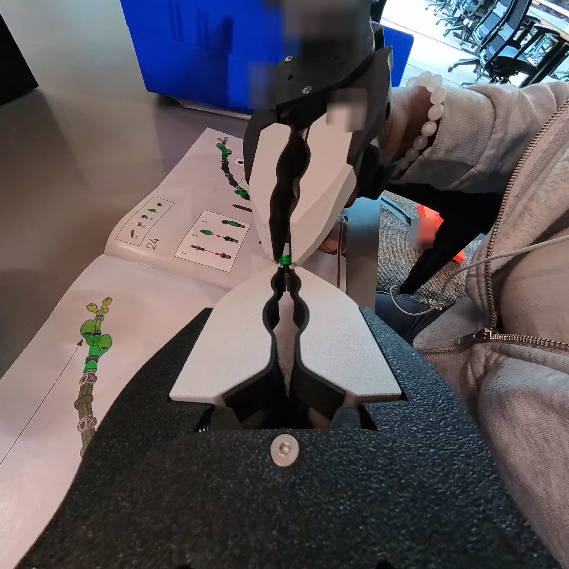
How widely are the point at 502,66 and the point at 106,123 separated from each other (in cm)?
371.9

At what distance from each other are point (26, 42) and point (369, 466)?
508 mm

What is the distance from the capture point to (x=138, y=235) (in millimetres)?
180

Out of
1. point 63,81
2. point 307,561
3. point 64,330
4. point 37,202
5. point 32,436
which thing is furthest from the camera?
point 63,81

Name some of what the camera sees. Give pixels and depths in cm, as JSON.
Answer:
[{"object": "open instruction booklet", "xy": [154, 276], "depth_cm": 16.7}, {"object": "blue bin", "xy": [200, 44], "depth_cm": 23.3}, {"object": "thin black pin", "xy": [286, 279], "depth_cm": 12.8}]

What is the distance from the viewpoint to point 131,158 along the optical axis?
22.2 cm

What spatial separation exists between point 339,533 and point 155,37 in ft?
1.170

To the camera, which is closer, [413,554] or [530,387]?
[413,554]

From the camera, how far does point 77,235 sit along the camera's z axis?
0.560 feet

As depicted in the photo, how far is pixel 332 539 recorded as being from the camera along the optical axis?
0.128ft

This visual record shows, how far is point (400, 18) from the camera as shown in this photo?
4164mm

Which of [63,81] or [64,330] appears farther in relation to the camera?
[63,81]

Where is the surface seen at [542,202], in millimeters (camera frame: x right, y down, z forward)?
(167, -53, 155)

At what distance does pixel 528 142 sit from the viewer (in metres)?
0.201

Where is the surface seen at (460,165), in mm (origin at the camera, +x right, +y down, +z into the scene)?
(154, -105, 210)

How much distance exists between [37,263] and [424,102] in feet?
0.957

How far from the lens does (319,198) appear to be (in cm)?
11.9

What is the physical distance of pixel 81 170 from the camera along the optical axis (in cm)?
20.2
